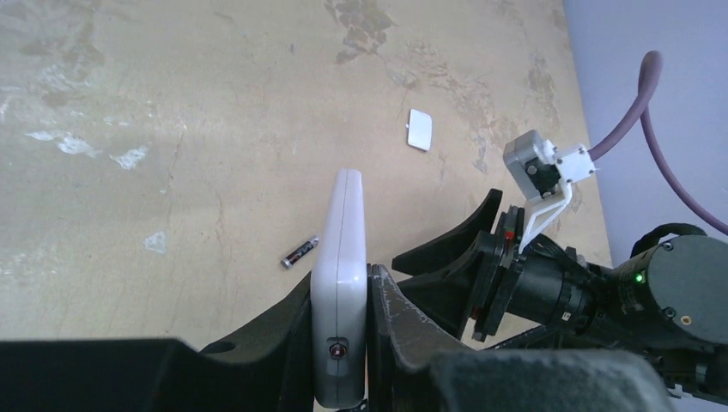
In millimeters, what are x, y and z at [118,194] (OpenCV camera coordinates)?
(-194, -11, 282)

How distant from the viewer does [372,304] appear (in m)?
0.102

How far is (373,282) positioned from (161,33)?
12.68 inches

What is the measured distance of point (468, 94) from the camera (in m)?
0.541

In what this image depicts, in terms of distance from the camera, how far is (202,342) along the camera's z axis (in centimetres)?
30.0

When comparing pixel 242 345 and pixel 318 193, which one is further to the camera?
pixel 318 193

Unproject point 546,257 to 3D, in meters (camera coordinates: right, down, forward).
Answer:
(0.130, 0.036, 0.271)

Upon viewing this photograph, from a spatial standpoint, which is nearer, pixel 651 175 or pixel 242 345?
pixel 242 345

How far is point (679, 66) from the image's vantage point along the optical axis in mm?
650

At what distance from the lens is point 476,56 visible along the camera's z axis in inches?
22.31

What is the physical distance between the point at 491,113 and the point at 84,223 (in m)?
0.520

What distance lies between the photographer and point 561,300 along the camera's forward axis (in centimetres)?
25.9

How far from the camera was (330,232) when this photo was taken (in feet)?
0.418

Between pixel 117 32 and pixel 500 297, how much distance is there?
1.200 ft

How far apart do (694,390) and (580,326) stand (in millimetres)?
75

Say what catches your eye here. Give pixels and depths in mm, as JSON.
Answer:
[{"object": "remote control", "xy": [338, 258], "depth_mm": 111}]

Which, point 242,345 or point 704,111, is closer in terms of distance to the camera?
point 242,345

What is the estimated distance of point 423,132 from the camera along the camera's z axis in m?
0.472
